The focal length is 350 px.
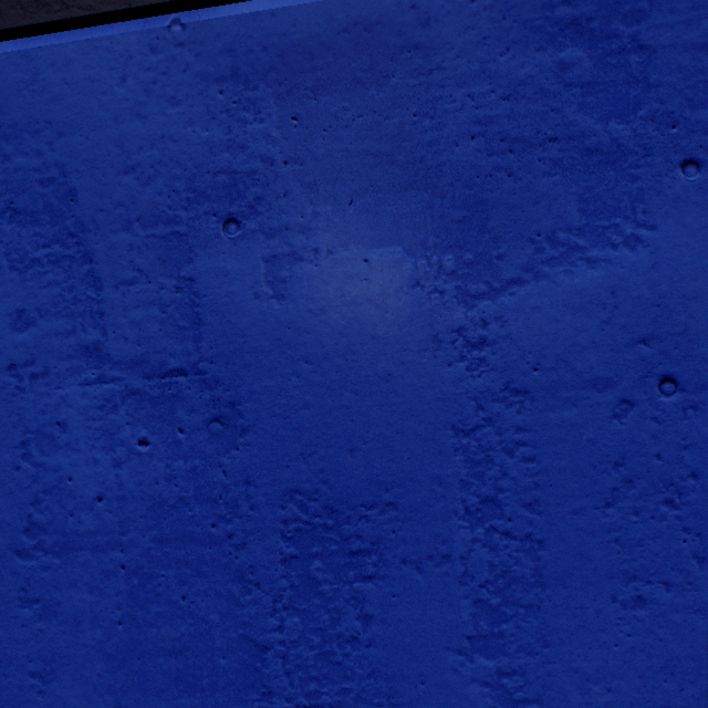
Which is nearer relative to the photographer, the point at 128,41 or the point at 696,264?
the point at 696,264

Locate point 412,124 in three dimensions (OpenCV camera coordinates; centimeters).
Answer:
(13, -53, 82)

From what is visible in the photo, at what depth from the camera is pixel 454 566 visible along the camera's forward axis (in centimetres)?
83

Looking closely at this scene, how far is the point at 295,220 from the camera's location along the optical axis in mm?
835

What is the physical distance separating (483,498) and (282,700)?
0.69m

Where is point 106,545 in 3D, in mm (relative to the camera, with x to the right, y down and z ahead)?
(-610, 474, 874)

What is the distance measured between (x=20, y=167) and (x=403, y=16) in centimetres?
99

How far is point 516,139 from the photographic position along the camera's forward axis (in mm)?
804

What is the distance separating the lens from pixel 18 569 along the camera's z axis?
888mm

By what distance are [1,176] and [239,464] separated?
92 centimetres

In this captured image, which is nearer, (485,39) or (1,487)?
(485,39)

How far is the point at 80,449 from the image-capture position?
87 centimetres

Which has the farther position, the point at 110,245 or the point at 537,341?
the point at 110,245

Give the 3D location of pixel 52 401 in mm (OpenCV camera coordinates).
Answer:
(-746, 116, 876)

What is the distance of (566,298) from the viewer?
803mm

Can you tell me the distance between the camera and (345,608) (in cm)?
84

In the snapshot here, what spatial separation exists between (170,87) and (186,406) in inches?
30.1

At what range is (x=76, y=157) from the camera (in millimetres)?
863

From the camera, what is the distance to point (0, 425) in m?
0.88

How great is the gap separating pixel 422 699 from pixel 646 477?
74 cm

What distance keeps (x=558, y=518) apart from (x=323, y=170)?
3.18ft
